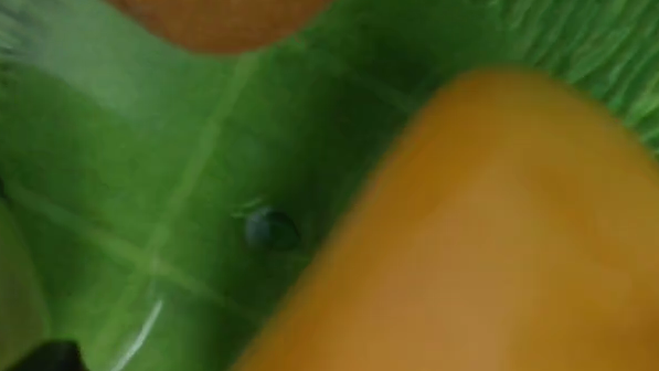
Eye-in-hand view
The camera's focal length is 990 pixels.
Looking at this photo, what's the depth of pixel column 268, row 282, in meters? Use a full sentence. From the lens, pixel column 268, row 282 is about 0.171 meters away.
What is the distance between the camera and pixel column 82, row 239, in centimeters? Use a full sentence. The depth of pixel column 82, row 239 is 17.1 centimeters.
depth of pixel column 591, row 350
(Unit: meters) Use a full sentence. The distance between the lens and pixel column 591, row 350 is 0.124 meters.
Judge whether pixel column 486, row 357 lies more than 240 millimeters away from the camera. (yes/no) no
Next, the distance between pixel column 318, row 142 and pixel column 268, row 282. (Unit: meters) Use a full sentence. Measured in 3D, the distance from pixel column 318, row 142 to pixel column 268, row 282 is 0.026 meters.
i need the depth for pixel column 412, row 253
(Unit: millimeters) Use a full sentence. The z-distance from the camera to pixel column 412, row 253 is 126 millimeters.
